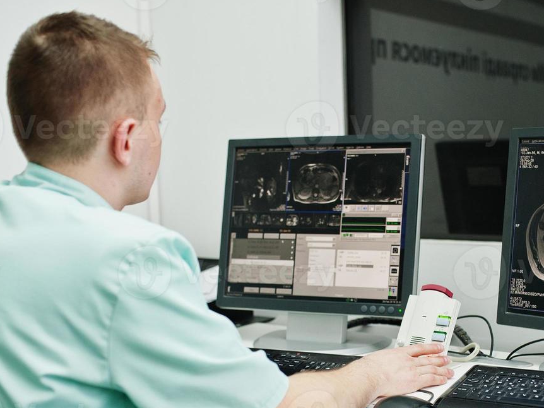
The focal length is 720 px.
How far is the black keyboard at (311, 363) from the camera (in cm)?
147.5
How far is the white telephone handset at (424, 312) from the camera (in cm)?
156.5
